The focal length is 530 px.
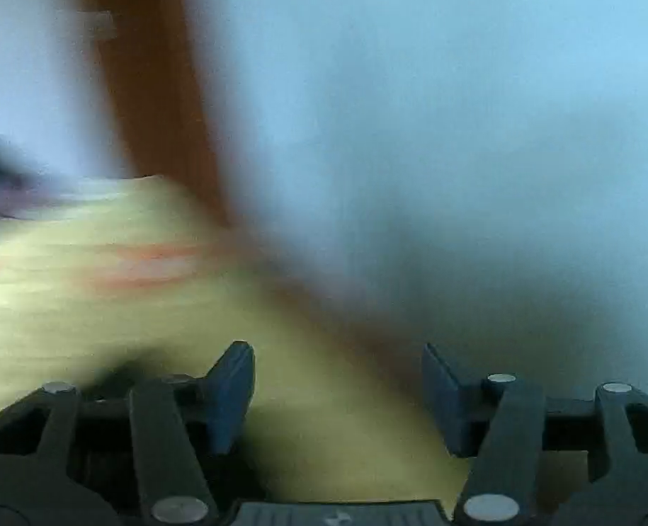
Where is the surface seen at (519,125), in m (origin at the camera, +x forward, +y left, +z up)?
(0.455, -0.180, 0.125)

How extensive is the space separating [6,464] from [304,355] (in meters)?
0.217

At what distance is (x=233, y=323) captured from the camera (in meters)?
0.312

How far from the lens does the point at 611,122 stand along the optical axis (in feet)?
1.178

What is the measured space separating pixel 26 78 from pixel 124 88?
46.9cm

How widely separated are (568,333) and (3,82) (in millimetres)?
2380

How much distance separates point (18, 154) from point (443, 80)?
2182 mm

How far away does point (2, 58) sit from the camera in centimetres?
191.6

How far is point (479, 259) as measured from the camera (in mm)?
596

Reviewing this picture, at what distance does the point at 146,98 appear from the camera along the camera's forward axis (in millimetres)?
2256

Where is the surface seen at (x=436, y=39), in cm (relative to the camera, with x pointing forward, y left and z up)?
(51.6, -11.8, 23.5)

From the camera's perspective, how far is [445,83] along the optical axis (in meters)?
0.531

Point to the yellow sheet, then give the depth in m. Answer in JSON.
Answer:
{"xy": [74, 309], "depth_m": 0.370}

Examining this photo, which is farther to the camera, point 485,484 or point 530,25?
point 530,25

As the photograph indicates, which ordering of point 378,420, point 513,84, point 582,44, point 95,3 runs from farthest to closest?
point 95,3 → point 513,84 → point 582,44 → point 378,420

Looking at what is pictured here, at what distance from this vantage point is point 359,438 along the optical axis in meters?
0.216

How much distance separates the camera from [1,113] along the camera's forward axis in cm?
199.1

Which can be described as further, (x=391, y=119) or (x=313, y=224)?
(x=313, y=224)
